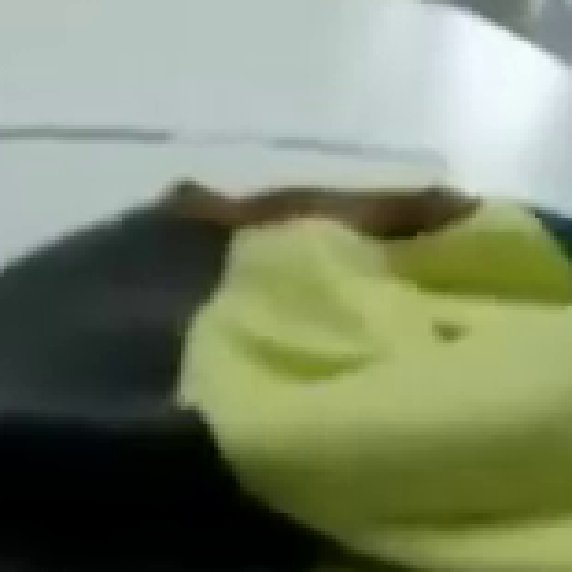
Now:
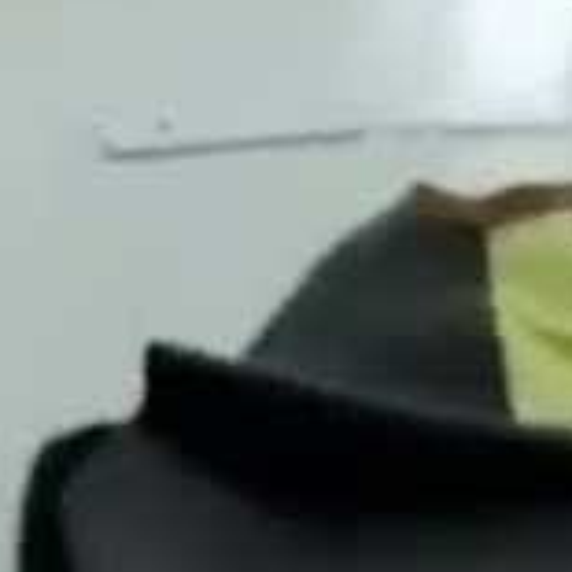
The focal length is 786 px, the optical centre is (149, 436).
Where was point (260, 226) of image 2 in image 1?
[7, 209]
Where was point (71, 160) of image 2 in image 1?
out of view
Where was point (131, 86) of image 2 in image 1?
out of view
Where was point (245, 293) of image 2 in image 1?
out of view
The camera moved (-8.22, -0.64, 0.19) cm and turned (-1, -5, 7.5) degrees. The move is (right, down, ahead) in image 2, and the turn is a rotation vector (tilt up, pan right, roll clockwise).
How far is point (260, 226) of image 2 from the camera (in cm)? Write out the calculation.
Match in image 1: (7, 209)
Lens distortion: too large to triangulate
Estimated depth: about 28.9 cm
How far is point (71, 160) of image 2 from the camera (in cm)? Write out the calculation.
Match in image 1: out of view, so can't triangulate
Estimated depth: about 33.7 cm
